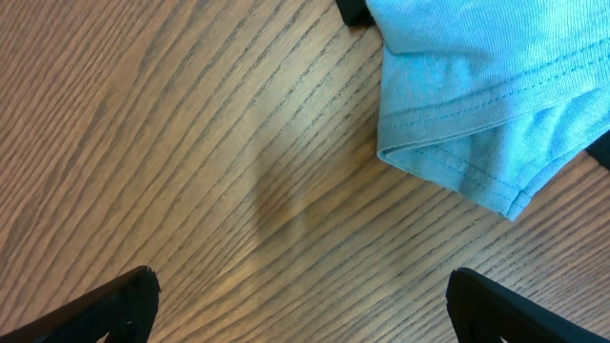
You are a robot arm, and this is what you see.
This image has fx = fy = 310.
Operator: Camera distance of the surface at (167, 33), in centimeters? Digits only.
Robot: 16.3
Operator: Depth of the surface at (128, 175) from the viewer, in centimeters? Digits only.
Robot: 18.3
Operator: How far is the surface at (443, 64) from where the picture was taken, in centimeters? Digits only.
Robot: 13.6
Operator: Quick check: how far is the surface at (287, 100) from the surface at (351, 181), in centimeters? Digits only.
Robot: 5.3
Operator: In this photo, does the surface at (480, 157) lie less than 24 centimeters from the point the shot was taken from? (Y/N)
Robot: Y
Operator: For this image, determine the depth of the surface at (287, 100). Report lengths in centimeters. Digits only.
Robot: 15.9
